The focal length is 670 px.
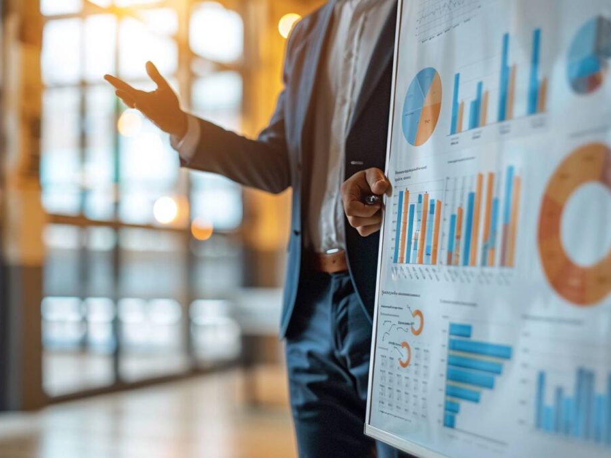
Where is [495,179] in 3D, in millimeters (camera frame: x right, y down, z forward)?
(243, -63, 857)

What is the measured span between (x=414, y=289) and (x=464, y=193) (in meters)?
0.18

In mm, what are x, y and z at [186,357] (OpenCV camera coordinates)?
(-1041, 1123, 5881)

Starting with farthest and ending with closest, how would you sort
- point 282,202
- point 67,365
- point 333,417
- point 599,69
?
point 282,202, point 67,365, point 333,417, point 599,69

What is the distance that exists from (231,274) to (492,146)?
19.0 feet

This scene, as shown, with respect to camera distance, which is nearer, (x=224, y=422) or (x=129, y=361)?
(x=224, y=422)

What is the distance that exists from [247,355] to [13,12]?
8.71ft

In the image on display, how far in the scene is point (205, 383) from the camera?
5.51 meters

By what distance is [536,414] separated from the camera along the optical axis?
763mm

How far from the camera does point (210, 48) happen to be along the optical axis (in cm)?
633

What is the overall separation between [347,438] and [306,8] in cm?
640

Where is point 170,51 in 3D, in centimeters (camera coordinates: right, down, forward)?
(-117, -153, 584)

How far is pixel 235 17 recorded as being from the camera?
6.64 metres

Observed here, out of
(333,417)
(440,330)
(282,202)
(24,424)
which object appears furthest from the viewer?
(282,202)

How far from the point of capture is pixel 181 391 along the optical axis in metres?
5.13

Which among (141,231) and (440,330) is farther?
(141,231)

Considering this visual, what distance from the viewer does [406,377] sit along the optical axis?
1002 mm

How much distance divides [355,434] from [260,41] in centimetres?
584

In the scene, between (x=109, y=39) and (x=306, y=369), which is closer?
(x=306, y=369)

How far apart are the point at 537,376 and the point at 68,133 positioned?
469 cm

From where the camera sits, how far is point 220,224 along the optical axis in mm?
6346

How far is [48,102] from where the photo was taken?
4.73 metres

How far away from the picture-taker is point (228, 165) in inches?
58.7
